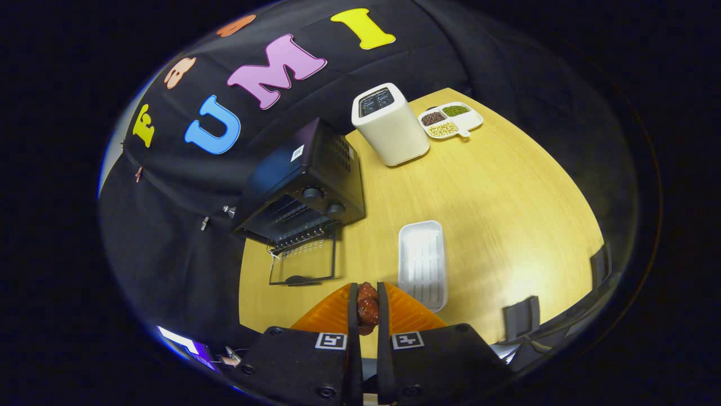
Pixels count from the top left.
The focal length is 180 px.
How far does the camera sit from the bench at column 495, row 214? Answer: about 0.255 m
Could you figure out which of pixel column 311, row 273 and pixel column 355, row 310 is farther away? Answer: pixel column 311, row 273
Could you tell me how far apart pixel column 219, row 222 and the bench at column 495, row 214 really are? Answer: about 1.307 m
